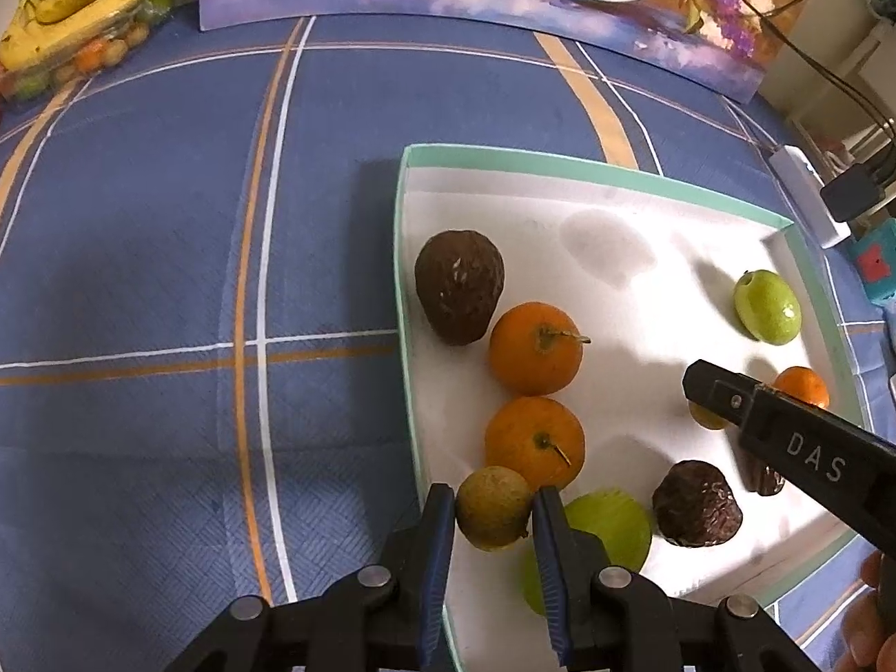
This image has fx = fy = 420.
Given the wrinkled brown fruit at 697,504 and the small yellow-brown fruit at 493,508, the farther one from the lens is the wrinkled brown fruit.
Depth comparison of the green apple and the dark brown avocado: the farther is the green apple.
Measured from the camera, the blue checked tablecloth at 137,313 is 5 inches away.
